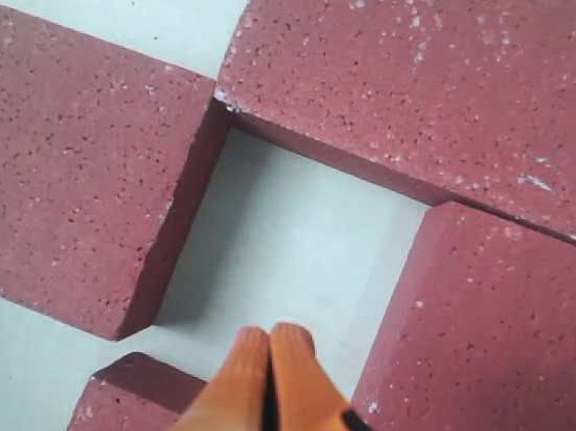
**Question:** Along the gripper's forward direction, how far do the fingertips have left to the brick @ (82, 142)? Reply in plain English.
**Answer:** 11.3 centimeters from the fingertips.

**Question:** In this picture, the brick @ (82, 142) is left of the gripper or right? Reply in plain English.
**Answer:** Left, I think.

**Question:** Along the tool's up/down axis, how far is the brick @ (82, 142) from the gripper's pointing line? Reply in plain English.
**Answer:** Jog 3.0 centimeters up.

